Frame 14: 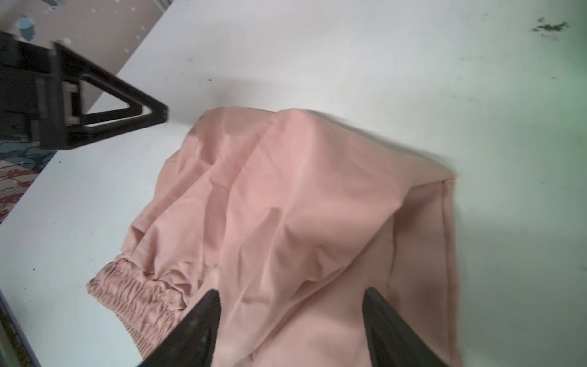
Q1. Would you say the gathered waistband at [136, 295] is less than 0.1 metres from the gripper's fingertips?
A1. No

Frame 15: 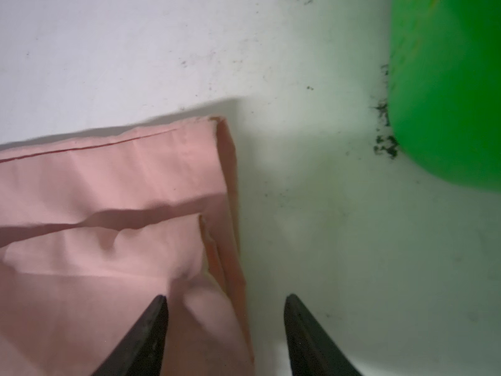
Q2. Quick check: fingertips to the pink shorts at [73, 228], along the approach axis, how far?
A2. About 0.035 metres

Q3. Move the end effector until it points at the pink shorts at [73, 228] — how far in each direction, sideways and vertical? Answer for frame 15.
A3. 0.084 metres to the left and 0.014 metres up

